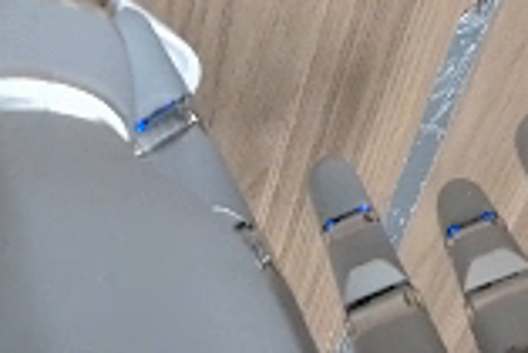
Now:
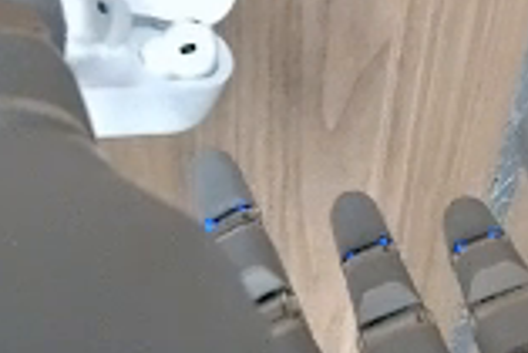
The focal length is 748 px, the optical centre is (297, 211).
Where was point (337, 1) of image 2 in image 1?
[219, 126]
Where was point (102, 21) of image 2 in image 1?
out of view
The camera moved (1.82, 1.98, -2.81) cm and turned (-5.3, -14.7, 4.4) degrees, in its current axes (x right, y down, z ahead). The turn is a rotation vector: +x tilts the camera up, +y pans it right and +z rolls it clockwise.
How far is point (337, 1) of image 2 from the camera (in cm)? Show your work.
Same point in image 1: (219, 126)
Lens distortion: small, but non-square pixels can throw off triangulation
Estimated depth ≈ 25.1 cm
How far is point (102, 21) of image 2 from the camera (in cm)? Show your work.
Same point in image 1: out of view, so can't triangulate
Estimated depth ≈ 19.4 cm
